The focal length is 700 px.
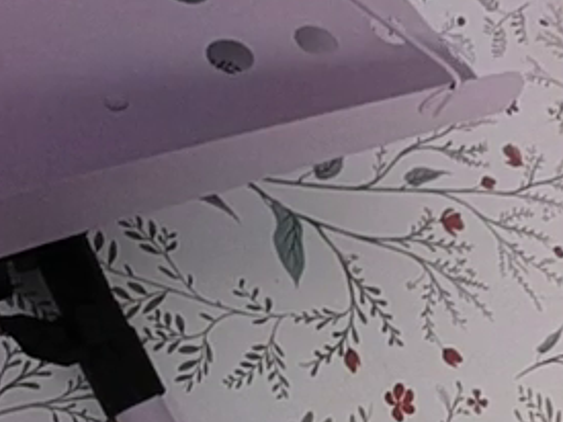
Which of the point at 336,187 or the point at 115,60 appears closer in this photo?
the point at 115,60

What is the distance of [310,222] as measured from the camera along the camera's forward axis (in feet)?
1.09

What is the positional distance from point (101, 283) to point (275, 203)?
0.340 feet

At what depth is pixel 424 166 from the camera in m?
0.38

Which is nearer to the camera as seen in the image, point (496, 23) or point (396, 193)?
point (396, 193)

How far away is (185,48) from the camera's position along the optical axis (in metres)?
0.27

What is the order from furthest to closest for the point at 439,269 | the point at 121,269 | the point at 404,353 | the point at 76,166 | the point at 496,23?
the point at 496,23
the point at 439,269
the point at 404,353
the point at 121,269
the point at 76,166

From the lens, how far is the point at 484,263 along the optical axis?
0.37m

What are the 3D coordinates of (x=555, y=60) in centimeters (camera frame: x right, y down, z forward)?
(19.6, -10.8, 46.7)

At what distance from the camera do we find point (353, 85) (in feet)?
0.96

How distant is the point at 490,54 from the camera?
0.44 metres

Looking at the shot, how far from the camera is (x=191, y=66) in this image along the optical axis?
268mm

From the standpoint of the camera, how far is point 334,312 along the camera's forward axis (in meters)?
0.32

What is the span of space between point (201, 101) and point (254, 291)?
9.2 centimetres

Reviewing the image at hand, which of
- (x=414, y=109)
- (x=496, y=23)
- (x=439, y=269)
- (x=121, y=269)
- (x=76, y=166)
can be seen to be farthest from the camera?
(x=496, y=23)

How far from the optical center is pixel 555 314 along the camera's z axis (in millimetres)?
374

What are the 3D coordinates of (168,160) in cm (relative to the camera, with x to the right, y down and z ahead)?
(-3.3, -1.5, 20.3)

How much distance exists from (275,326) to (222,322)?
0.03 metres

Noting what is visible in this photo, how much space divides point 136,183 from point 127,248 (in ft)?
0.31

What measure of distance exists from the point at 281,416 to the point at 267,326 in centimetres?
4.0

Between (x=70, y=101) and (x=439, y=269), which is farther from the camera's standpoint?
(x=439, y=269)

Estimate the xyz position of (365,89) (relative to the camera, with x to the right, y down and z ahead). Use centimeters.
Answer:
(3.6, -5.2, 29.2)
